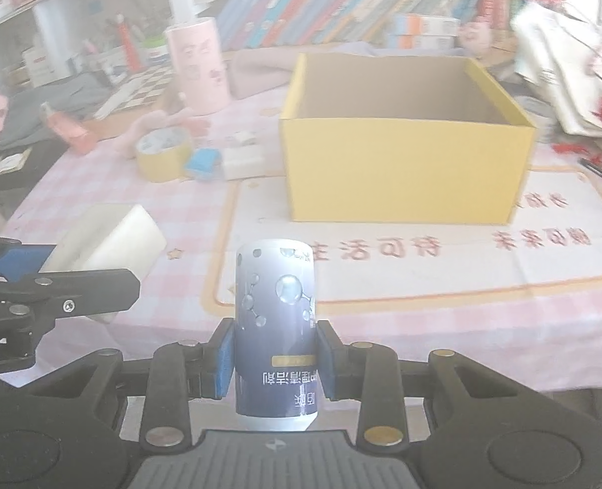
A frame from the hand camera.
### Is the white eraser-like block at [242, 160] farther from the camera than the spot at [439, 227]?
Yes

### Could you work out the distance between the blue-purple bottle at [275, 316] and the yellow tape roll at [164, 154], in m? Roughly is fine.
I'd say 0.38m.

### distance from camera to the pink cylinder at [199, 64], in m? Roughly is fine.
It's about 0.54m away.

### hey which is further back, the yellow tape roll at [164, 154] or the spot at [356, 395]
The yellow tape roll at [164, 154] is the more distant one.

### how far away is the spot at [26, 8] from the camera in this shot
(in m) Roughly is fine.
It's 0.61m away.

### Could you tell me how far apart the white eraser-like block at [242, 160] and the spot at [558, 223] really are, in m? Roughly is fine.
0.38m or so.

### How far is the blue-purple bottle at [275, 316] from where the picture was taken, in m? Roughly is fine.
It's 0.12m away.

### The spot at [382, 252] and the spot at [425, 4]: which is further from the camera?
The spot at [425, 4], by depth.

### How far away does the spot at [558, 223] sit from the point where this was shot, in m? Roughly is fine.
It's roughly 0.36m from the lens.

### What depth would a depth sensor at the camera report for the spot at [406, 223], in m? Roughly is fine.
The camera is 0.37m from the spot at [406, 223].

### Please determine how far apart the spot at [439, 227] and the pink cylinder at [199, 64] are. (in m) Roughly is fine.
Approximately 0.44m.

